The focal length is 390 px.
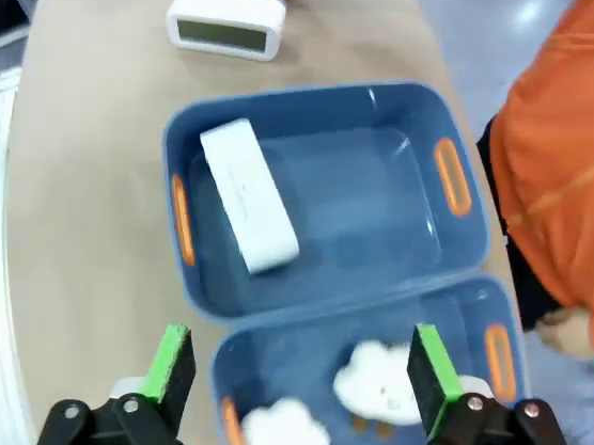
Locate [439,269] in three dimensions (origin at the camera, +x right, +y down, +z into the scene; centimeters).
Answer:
(15.6, 5.0, 40.2)

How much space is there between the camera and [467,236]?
364 mm

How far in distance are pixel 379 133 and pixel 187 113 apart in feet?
0.736

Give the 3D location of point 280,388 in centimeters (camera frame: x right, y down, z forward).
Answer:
(-1.6, 16.5, 36.1)

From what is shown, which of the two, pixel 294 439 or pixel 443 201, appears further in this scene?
pixel 443 201

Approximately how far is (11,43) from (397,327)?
206.0cm

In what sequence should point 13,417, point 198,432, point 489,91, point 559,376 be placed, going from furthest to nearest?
point 489,91
point 559,376
point 13,417
point 198,432

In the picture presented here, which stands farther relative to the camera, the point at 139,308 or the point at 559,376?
the point at 559,376

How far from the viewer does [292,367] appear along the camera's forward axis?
36.8cm

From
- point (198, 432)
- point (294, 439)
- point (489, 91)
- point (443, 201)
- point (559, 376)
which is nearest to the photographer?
point (294, 439)

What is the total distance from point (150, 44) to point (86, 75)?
93 mm

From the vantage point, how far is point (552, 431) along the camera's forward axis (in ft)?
0.249

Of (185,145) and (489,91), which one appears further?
(489,91)

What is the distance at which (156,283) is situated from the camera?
379 mm

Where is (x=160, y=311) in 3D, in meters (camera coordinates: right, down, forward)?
(-0.139, 0.090, 0.373)

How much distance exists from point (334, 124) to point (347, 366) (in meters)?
0.255

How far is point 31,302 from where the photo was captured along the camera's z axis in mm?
355

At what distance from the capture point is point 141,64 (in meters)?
0.439

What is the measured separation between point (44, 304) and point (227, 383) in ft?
0.734

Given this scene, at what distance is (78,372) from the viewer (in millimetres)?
344

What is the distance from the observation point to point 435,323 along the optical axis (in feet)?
1.301

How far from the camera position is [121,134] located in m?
0.413

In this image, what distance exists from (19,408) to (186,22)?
603mm
